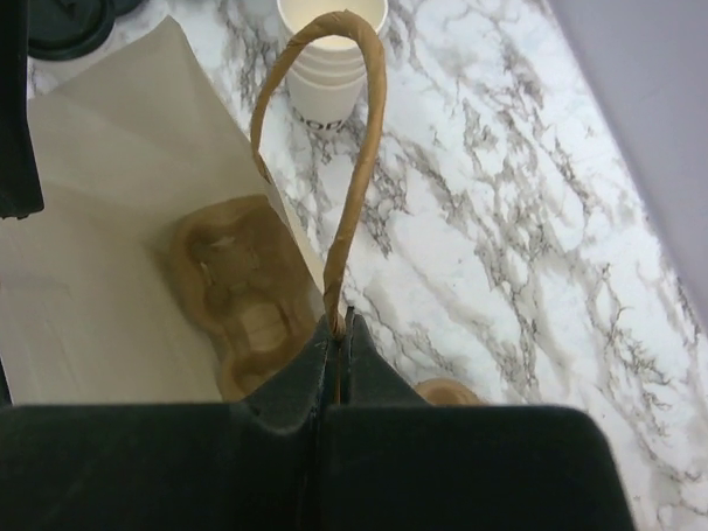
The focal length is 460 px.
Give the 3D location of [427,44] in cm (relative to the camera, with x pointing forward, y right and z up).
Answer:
(55.7, 8.9, 27.0)

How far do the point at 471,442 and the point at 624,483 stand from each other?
10 millimetres

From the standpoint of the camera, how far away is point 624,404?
49.5 cm

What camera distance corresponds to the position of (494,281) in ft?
1.654

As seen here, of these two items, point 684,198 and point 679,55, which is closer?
point 679,55

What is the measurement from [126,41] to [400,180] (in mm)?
338

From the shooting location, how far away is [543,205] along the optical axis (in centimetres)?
53.3

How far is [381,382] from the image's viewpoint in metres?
0.090

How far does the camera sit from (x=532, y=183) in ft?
1.760

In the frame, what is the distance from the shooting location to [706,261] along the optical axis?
1.660ft

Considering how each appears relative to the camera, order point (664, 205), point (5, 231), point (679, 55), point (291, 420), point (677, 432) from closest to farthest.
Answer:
point (291, 420), point (5, 231), point (679, 55), point (677, 432), point (664, 205)

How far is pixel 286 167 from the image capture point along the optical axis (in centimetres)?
49.9

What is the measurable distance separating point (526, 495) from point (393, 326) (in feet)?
1.485

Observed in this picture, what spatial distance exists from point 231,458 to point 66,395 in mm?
209

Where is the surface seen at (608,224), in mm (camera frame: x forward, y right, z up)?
(539, 304, 49)

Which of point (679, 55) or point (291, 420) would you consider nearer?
point (291, 420)

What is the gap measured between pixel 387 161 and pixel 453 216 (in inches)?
3.82

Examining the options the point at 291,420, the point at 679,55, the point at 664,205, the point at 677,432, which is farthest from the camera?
the point at 664,205

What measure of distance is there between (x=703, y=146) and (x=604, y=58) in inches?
6.48

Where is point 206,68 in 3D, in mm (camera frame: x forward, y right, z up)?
(510, -164, 220)

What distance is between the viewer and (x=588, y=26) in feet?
1.834

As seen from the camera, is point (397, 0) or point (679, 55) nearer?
point (679, 55)

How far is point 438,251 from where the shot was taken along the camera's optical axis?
50.3cm
